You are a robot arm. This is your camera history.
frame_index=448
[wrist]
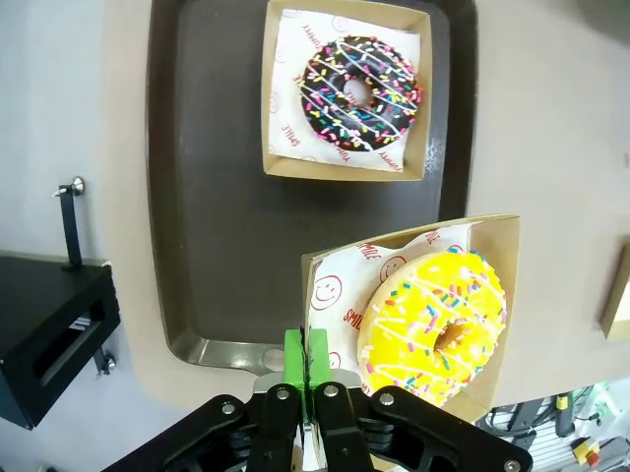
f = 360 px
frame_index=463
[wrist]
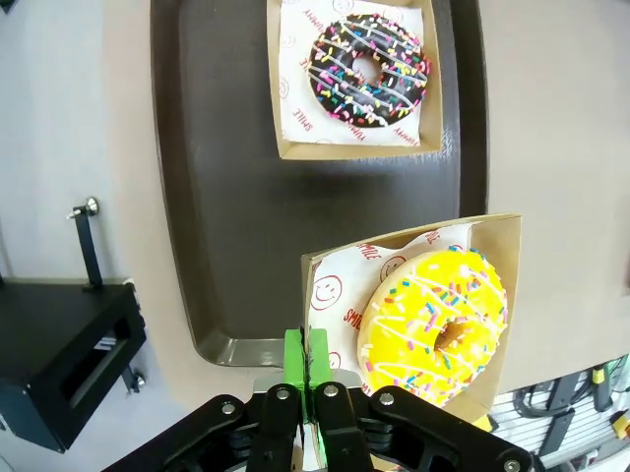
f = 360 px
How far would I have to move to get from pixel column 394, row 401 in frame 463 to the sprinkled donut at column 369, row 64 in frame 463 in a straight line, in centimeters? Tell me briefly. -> Roughly 25.2 centimeters in a straight line.
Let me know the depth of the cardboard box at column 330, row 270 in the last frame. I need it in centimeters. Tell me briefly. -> Roughly 16.5 centimeters.
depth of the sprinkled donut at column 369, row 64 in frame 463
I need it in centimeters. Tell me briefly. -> The camera is 26.1 centimeters from the sprinkled donut at column 369, row 64 in frame 463.
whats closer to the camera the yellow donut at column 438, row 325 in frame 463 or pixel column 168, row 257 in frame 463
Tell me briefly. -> It looks like the yellow donut at column 438, row 325 in frame 463 is nearer.
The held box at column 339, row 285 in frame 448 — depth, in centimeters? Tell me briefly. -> Approximately 16.9 centimeters.
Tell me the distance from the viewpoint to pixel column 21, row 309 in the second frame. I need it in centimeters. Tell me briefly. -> It's roughly 100.3 centimeters from the lens.
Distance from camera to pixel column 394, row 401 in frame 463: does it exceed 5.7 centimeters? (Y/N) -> Y.
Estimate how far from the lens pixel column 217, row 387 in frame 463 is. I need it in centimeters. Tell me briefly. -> Its depth is about 39.2 centimeters.
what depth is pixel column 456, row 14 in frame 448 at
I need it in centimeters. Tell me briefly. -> 26.1 centimeters from the camera.
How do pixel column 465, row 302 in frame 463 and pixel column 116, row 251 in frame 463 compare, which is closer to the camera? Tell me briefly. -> That's pixel column 465, row 302 in frame 463.
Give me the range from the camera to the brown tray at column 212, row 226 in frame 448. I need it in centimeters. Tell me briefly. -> Roughly 33.1 centimeters from the viewpoint.
